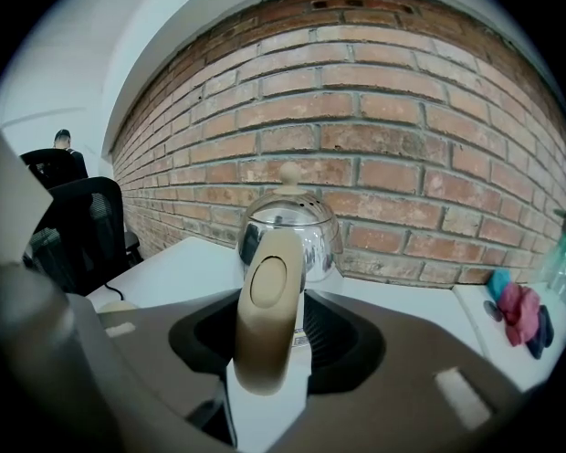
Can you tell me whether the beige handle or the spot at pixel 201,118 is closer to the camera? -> The beige handle
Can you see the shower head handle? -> No
